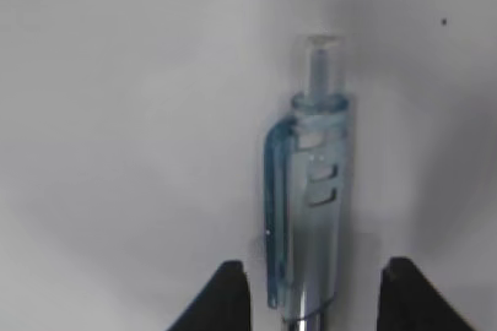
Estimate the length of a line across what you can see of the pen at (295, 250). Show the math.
True span ≈ 1.6 cm
Endpoints: (266, 250), (340, 252)
Span in the image = √((340 − 266)² + (252 − 250)²) = 74 px
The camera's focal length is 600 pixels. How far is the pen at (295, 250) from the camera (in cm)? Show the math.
Distance from the camera = focal length × true span / span in the image = 600 × 1.6 / 74 = 13.0 cm
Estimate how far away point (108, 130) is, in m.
0.122
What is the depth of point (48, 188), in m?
0.128
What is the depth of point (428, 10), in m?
0.109
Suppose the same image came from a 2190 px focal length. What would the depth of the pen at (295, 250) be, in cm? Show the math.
Distance from the camera = focal length × true span / span in the image = 2190 × 1.6 / 74 = 47.4 cm
